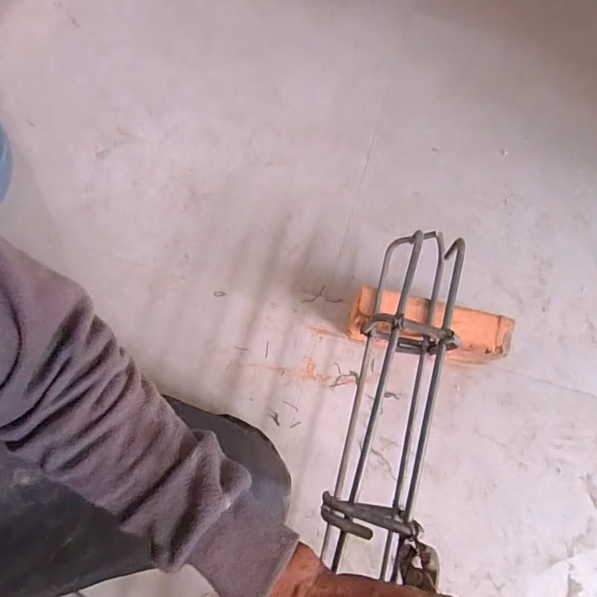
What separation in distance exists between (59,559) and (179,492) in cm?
14.4

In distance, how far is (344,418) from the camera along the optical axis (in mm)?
560

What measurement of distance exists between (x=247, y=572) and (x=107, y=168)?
62.4cm

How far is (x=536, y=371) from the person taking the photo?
0.578 metres

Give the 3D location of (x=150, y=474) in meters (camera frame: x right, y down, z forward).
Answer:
(-0.092, 0.109, 0.260)

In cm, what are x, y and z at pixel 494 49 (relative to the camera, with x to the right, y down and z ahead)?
(35.2, -44.7, 75.2)

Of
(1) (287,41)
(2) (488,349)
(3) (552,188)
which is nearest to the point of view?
(2) (488,349)

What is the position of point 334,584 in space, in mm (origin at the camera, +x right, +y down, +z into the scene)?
(22, 181, 263)

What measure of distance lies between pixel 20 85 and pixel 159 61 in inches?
9.15

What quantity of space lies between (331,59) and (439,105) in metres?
0.203

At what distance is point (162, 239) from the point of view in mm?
635

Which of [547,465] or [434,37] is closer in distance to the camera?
[547,465]

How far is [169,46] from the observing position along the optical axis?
0.751 metres

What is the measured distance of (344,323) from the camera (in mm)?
600

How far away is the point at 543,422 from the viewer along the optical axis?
562mm

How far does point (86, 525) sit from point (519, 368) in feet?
1.779

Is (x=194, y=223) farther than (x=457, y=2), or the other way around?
(x=457, y=2)

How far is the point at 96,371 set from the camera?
0.265m

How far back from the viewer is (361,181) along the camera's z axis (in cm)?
66.4

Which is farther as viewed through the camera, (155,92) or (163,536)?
(155,92)

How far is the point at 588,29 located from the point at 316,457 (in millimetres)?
861

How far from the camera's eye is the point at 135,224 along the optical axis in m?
0.644

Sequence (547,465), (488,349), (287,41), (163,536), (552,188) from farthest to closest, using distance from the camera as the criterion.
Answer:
(287,41) > (552,188) > (547,465) > (488,349) > (163,536)
